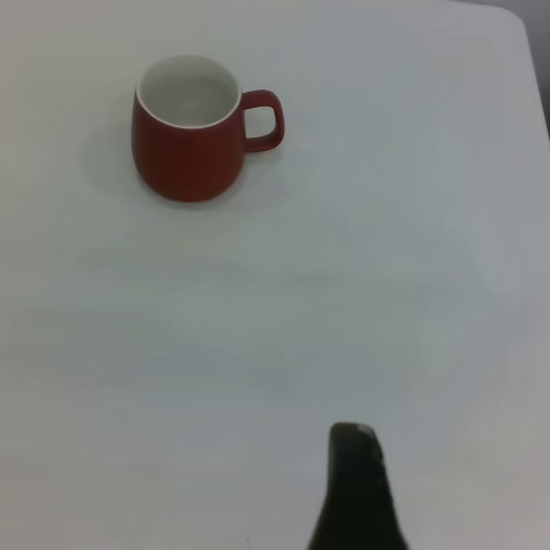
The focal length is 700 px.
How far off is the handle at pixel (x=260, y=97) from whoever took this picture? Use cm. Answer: 57.1 cm, roughly.
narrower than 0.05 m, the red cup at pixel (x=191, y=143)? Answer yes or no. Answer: No.
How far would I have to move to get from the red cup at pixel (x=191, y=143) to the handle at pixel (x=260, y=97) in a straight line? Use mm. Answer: It comes to 87 mm.
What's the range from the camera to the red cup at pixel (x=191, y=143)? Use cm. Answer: Maybe 52.0 cm.
